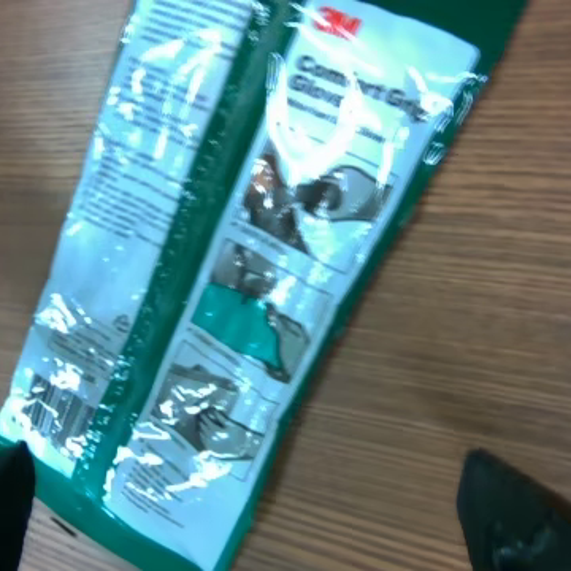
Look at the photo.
How much should the end effector move right or left, up or down, and forward or back to get to the pale green packet at (287, 105)? (Unit: millimetres) Roughly is fine.
The three-part move needed to put the fingertips on the pale green packet at (287, 105) is 15 mm to the right, 53 mm up and 127 mm forward.
Would the hand remain short of the barcode at (57, 413) following a 60 mm forward move along its axis? Reply YES or NO.
YES
lateral offset of the barcode at (57, 413) from the gripper fingers? (Unit: millimetres) Roughly is fine.
Seen from the wrist camera, the barcode at (57, 413) is offset from the fingertips by 91 mm to the left.
